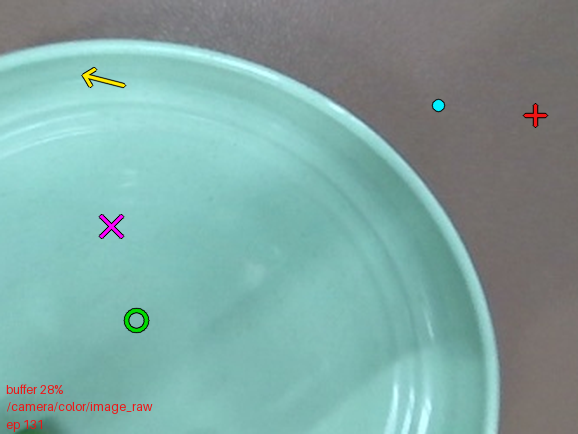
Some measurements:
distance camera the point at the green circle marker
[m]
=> 0.188
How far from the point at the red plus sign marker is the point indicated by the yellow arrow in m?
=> 0.127
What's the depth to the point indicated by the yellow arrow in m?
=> 0.162
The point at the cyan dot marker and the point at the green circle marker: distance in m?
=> 0.105
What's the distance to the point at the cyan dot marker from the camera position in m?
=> 0.197
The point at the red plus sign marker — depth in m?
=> 0.202
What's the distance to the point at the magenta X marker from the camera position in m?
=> 0.183
